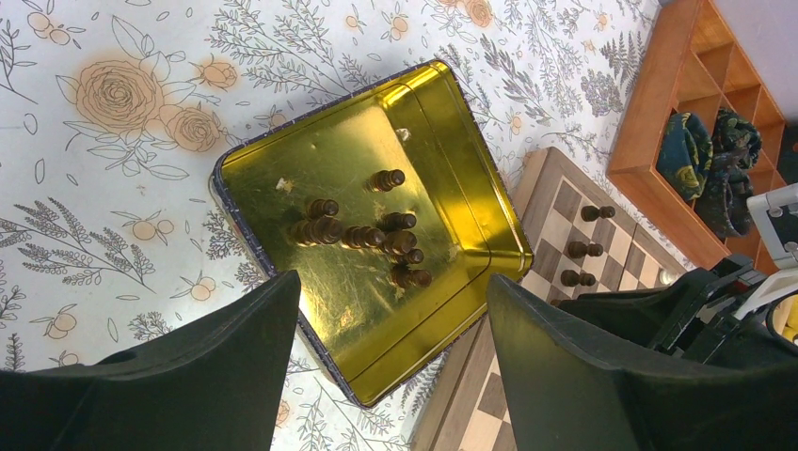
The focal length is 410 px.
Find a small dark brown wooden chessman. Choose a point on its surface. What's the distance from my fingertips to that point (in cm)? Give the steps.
Where the fingertips would meet: pixel (394, 281), depth: about 14.9 cm
Small dark brown wooden chessman: pixel (591, 211), depth: about 37.3 cm
Ahead = object depth - fingertip depth = 37.3 - 14.9 = 22.4 cm
Right of the fingertips: about 17.9 cm
Down from the fingertips: about -3.6 cm
Distance = sqrt(ahead^2 + right^2 + down^2) = sqrt(22.4^2 + 17.9^2 + (-3.6)^2) = 28.9 cm
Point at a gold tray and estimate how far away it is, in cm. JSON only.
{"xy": [377, 326], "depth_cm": 29.4}
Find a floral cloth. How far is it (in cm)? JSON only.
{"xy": [145, 82], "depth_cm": 23.2}
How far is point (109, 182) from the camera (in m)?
0.222
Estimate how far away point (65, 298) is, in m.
0.211
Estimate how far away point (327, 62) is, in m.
0.286
